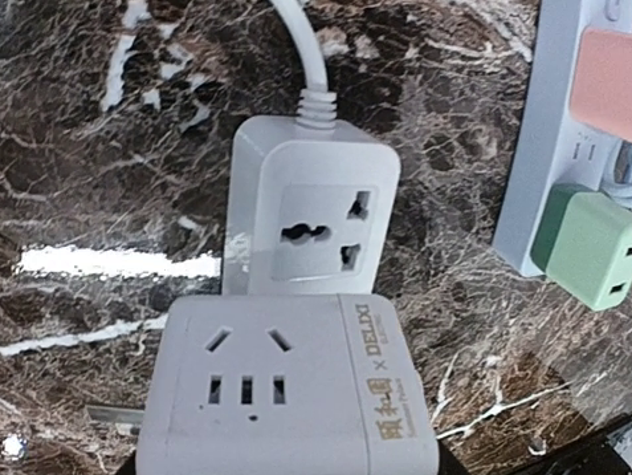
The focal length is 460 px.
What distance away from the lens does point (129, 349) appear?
179 millimetres

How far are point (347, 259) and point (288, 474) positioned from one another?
9.5 cm

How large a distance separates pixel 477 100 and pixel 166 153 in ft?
0.428

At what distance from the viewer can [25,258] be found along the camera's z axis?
146mm

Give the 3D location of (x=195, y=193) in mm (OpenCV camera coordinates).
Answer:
(-43, -16, 159)

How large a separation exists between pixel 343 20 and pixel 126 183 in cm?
9.6

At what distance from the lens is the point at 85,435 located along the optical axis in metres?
0.194

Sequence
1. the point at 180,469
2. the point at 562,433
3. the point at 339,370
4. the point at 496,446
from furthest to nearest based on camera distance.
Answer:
the point at 562,433 → the point at 496,446 → the point at 339,370 → the point at 180,469

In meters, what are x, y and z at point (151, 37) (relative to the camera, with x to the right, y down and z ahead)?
(-0.052, -0.064, 0.129)

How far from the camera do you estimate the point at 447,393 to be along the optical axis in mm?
277

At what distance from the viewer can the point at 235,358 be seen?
0.092m

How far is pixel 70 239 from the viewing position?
0.490 ft

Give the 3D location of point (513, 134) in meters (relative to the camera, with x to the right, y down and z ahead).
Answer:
(0.094, -0.048, 0.199)

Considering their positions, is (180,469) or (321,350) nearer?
(180,469)

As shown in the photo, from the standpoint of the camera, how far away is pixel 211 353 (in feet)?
0.303

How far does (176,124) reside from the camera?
5.73 inches

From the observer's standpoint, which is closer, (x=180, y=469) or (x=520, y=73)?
(x=180, y=469)

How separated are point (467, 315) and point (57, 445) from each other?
0.233 metres

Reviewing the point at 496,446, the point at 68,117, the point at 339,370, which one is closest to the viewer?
the point at 339,370

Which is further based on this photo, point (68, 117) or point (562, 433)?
point (562, 433)

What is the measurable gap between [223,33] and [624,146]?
0.244 m

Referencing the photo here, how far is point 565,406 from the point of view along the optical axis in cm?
37.6

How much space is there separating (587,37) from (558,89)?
0.027 metres
